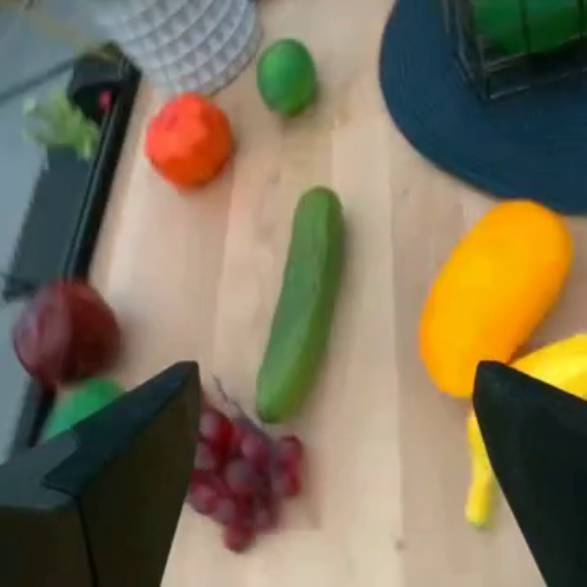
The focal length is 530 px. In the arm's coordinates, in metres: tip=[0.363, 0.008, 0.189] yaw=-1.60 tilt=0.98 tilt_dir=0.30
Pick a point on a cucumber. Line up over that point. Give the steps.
Cucumber: pixel (300, 302)
Going straight down, the gripper lands at: (476, 520)
Error right in the image: about -0.080 m
Error up in the image: about 0.130 m
Image right, in the arm's axes = (cos(yaw), sin(yaw)) = (cos(-1.60), sin(-1.60)) = (-0.029, -1.000)
Image up, in the arm's axes = (-sin(yaw), cos(yaw)) = (1.000, -0.029)
Move = error right * image right + error up * image up = -0.080 * (-0.029, -1.000) + 0.130 * (1.000, -0.029) = (0.132, 0.076) m
Goal = tip + move = (0.363, 0.008) + (0.132, 0.076) = (0.495, 0.084) m
Length of the move = sqrt(0.132^2 + 0.076^2) = 0.152 m
Lined up before moving (within 0.02 m)? 0.152 >= 0.02, so no
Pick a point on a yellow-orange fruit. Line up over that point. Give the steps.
Yellow-orange fruit: pixel (494, 294)
Going straight down, the gripper lands at: (476, 520)
Error right in the image: about 0.032 m
Error up in the image: about 0.095 m
Image right, in the arm's axes = (cos(yaw), sin(yaw)) = (cos(-1.60), sin(-1.60)) = (-0.029, -1.000)
Image up, in the arm's axes = (-sin(yaw), cos(yaw)) = (1.000, -0.029)
Move = error right * image right + error up * image up = 0.032 * (-0.029, -1.000) + 0.095 * (1.000, -0.029) = (0.094, -0.035) m
Goal = tip + move = (0.363, 0.008) + (0.094, -0.035) = (0.457, -0.027) m
Length of the move = sqrt(0.094^2 + (-0.035)^2) = 0.100 m
Lined up before moving (within 0.02 m)? 0.100 >= 0.02, so no
